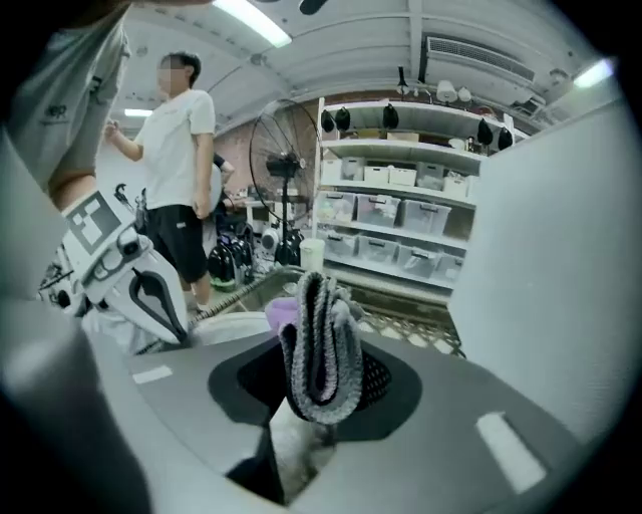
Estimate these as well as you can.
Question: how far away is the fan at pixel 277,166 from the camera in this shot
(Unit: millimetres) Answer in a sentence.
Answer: From where the picture was taken, the fan at pixel 277,166 is about 867 mm away.

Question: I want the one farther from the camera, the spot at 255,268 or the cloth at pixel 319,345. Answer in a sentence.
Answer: Comparing how far the spot at 255,268 and the cloth at pixel 319,345 are from the camera, the farther is the spot at 255,268.

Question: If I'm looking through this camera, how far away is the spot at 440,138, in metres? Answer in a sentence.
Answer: The spot at 440,138 lies at roughly 1.257 m from the camera.

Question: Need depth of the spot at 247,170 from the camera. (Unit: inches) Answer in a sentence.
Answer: The estimated depth of the spot at 247,170 from the camera is 106.4 in.

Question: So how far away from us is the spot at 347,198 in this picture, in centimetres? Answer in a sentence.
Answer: The camera is separated from the spot at 347,198 by 144.0 cm.

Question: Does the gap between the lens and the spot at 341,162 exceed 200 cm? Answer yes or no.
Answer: No

